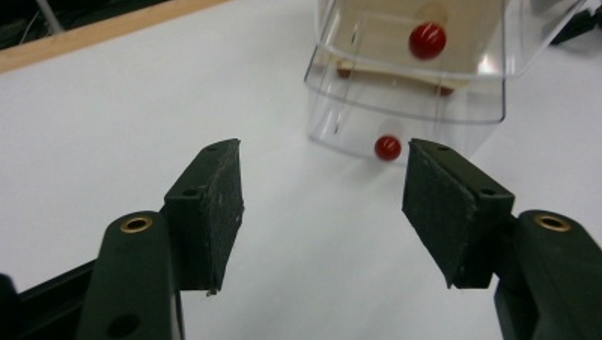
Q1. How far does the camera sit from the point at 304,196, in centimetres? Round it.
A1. approx. 22 centimetres

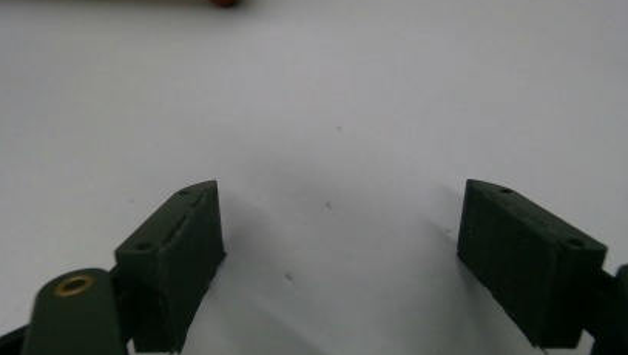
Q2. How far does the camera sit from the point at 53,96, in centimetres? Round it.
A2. approx. 13 centimetres

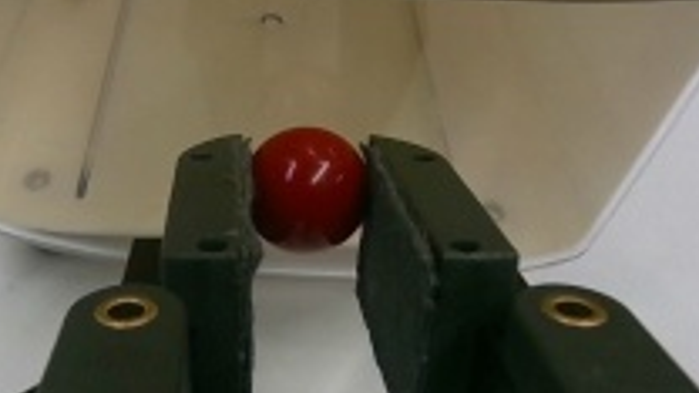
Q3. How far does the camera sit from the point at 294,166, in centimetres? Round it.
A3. approx. 11 centimetres

